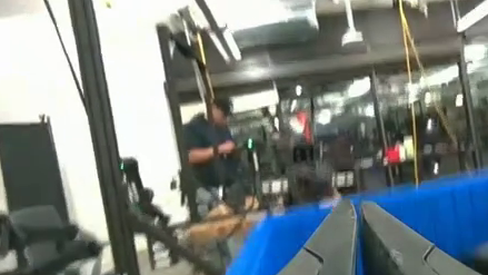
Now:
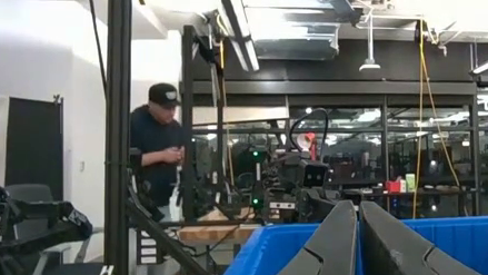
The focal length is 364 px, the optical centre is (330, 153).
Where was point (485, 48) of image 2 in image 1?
[465, 2]
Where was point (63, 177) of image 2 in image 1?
[65, 195]
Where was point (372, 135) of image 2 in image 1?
[365, 106]
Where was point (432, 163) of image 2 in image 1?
[429, 126]
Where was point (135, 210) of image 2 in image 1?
[137, 219]
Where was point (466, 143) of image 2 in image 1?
[459, 102]
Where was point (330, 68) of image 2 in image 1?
[313, 46]
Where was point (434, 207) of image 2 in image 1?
[435, 166]
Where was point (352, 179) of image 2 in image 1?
[352, 154]
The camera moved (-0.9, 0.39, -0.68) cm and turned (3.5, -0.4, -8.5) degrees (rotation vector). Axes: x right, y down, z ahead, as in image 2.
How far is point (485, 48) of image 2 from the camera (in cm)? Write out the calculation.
Match in image 1: (465, 2)
Lens distortion: small
With the camera's turn undone = (465, 2) rotated by (-3.5, 0.4, 8.5) degrees = (484, 48)
Disparity in x = 484 - 485 = -1 px, too small to triangulate
Depth by eye: about 551.6 cm
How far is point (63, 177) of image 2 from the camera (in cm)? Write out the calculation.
Match in image 1: (65, 195)
Lens distortion: small
With the camera's turn undone = (65, 195) rotated by (-3.5, 0.4, 8.5) degrees = (62, 178)
Disparity in x = 62 - 63 = -1 px, too small to triangulate
Depth by eye: about 333.9 cm
